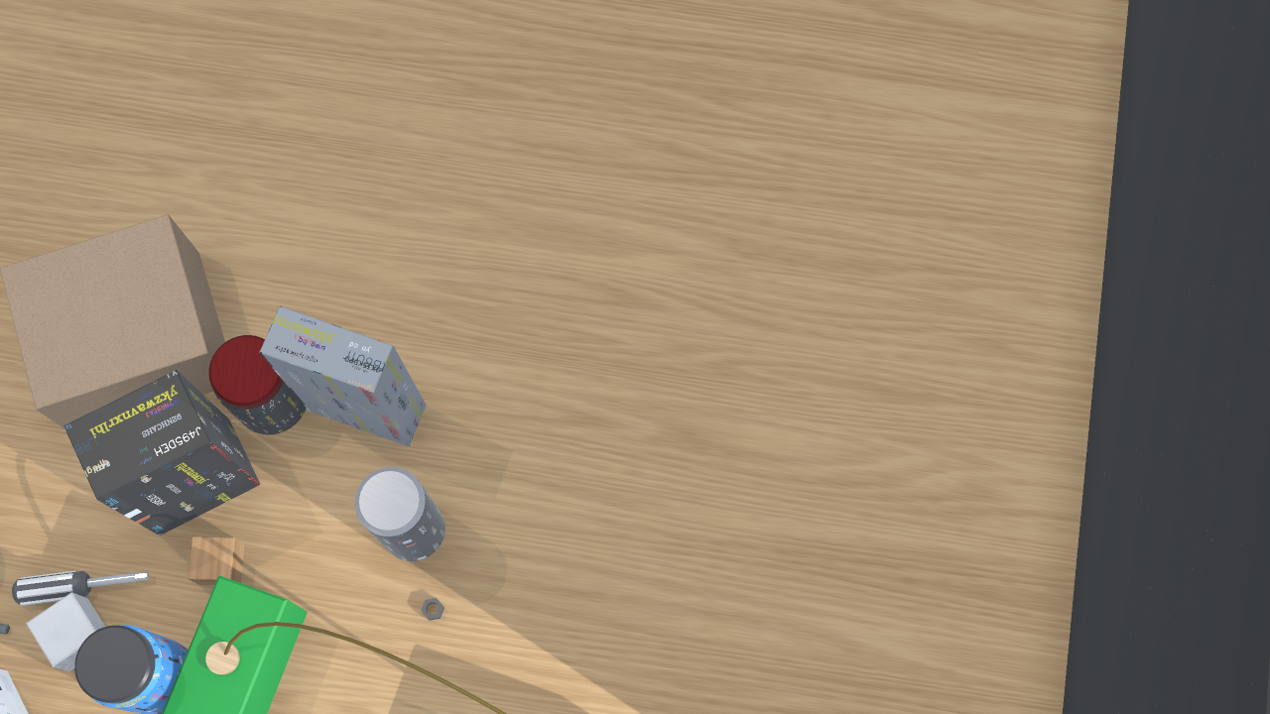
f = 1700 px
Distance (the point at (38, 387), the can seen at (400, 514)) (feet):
1
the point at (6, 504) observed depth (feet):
5
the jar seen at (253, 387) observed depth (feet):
4
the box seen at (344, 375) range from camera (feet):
4
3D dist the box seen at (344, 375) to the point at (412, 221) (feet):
1
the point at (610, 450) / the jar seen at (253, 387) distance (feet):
1
